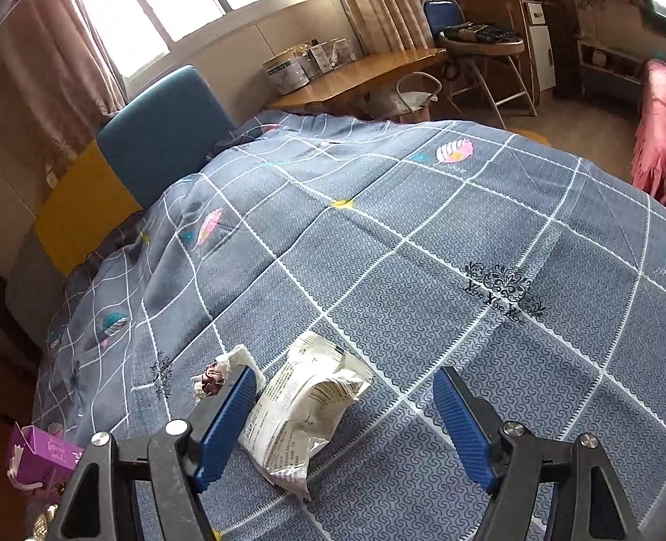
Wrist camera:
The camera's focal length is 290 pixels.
Question: How far from the camera would you say the white packet at [306, 414] is? Measure in centimetres. A rough figure will do. Digits only.
Answer: 17

Question: Is the point at [178, 143] less than 200 centimeters from the camera? True or false?
Answer: True

Question: Which one's further back, the point at [227, 370] or the point at [451, 184]?
Answer: point at [451, 184]

Question: Is the bed at [439, 245] more than 10 centimeters from where the picture was taken? True or false?
Answer: True

Question: How far from the camera would you say the point at [273, 482] is? Measure in centimetres. A rough figure will do. Digits only.
Answer: 16

Question: The point at [96, 263] nearer to the lens than the point at [298, 48]? True or false?
Answer: True

Question: What distance is there between the bed at [439, 245] and the white packet at [306, 414]? Measure in centimetres. A rough figure will do. Digits only.
Answer: 19

